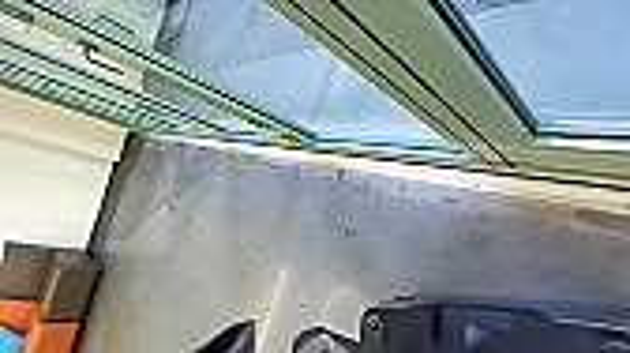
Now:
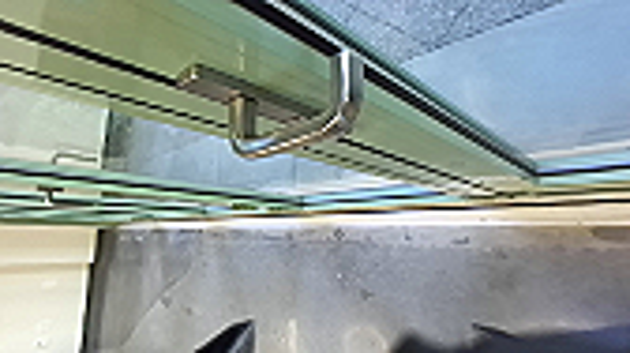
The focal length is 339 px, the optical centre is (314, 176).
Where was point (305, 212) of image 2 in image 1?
[315, 147]
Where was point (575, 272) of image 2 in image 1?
[547, 246]
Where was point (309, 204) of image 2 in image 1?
[321, 140]
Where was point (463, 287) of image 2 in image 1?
[438, 241]
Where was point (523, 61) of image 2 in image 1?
[566, 38]
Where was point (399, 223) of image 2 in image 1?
[398, 174]
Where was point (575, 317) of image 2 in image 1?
[532, 286]
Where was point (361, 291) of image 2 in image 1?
[346, 229]
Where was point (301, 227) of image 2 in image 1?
[309, 162]
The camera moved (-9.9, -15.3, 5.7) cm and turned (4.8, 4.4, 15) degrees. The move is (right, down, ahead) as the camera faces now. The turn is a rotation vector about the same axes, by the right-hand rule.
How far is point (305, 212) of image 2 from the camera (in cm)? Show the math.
Same point in image 1: (315, 147)
Lens distortion: small
Without the rotation = (315, 147) rotated by (-4.8, -4.4, -15) degrees = (285, 179)
Parallax in y = 179 - 212 = -33 px
Pixels from centre = 179 - 176 = 3 px
Depth = (focal length * move down - pixels from centre * move ahead) / parallax = (339 * (-15.3) - 3 * 5.7) / (-33) = (-5186.7 - 17.1) / (-33) = -5203.8 / (-33) = 157.7 cm
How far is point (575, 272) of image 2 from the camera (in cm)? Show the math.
Same point in image 1: (547, 246)
Lens distortion: small
Without the rotation = (547, 246) rotated by (-4.8, -4.4, -15) degrees = (527, 214)
Parallax in y = 214 - 272 = -58 px
Pixels from centre = 214 - 176 = 38 px
Depth = (focal length * move down - pixels from centre * move ahead) / parallax = (339 * (-15.3) - 38 * 5.7) / (-58) = (-5186.7 - 216.6) / (-58) = -5403.3 / (-58) = 93.2 cm
